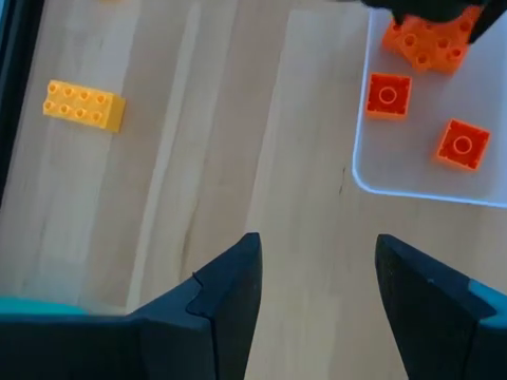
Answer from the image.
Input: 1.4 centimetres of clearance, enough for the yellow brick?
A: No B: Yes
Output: A
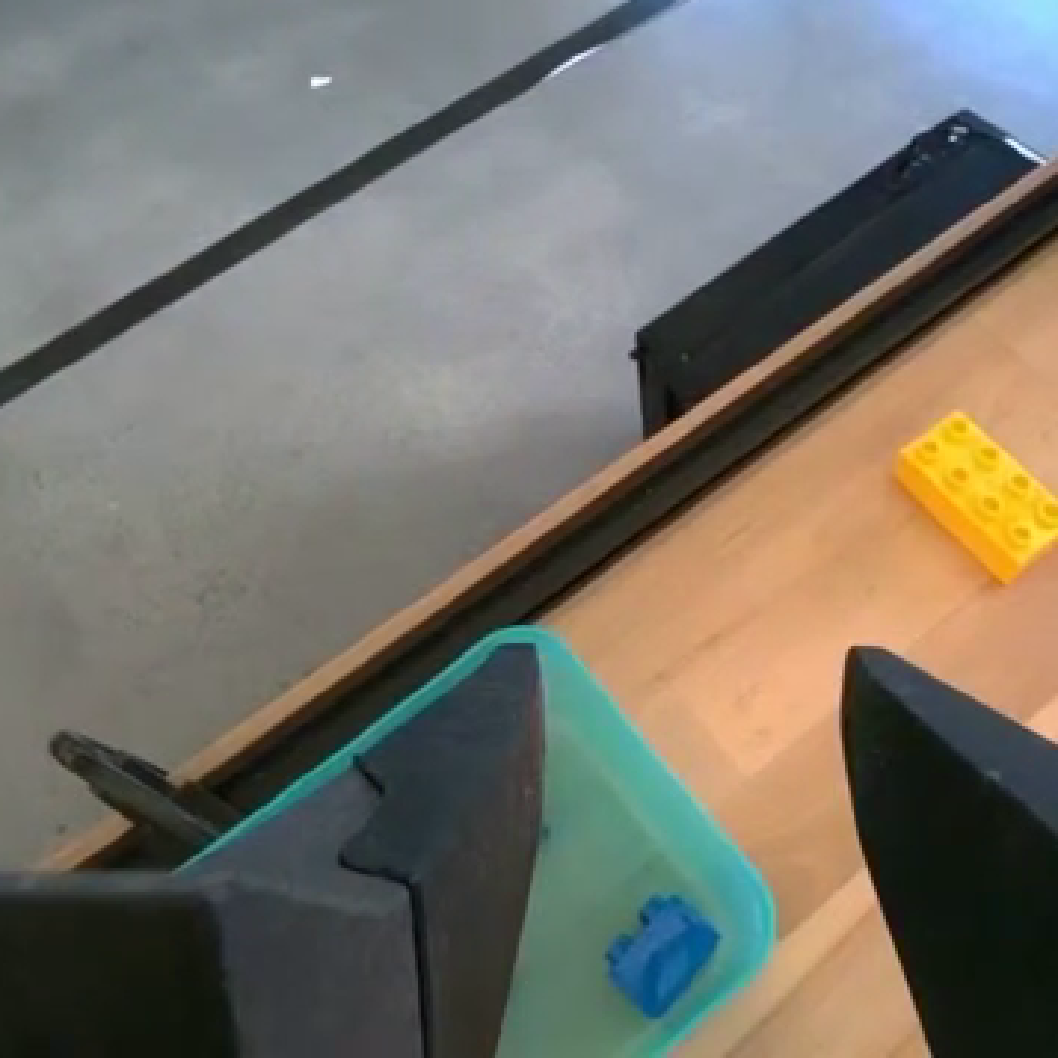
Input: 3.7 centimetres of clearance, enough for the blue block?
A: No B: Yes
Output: B
